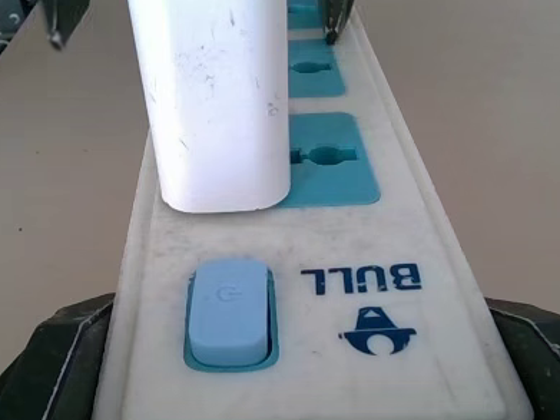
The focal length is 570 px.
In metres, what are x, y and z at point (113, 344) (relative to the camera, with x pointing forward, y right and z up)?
(0.075, -0.023, -0.018)

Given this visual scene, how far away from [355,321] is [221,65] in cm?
4.1

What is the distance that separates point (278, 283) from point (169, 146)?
27 millimetres

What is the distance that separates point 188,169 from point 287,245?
20 millimetres

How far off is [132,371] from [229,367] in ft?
0.041

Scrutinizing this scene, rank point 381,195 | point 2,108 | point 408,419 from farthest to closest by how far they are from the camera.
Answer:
point 2,108
point 381,195
point 408,419

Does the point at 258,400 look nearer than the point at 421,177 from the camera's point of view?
Yes

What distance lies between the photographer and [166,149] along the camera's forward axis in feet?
0.294

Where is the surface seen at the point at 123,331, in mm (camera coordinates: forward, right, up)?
(76, -22, -17)

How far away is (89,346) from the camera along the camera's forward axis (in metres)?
0.075

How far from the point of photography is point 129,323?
0.077 meters

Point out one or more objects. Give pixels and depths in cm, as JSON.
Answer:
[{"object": "power strip", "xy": [370, 373], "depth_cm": 7.1}, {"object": "blue switch", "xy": [228, 308], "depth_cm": 7.5}, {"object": "charger", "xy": [211, 56], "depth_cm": 8.1}]

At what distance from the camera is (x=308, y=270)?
0.279 feet

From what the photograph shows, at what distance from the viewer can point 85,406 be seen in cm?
6.7

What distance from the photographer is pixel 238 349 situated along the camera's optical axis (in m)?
0.071

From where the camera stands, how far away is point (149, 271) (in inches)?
3.35

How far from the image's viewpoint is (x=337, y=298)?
8.1 cm

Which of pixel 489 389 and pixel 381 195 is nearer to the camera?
pixel 489 389
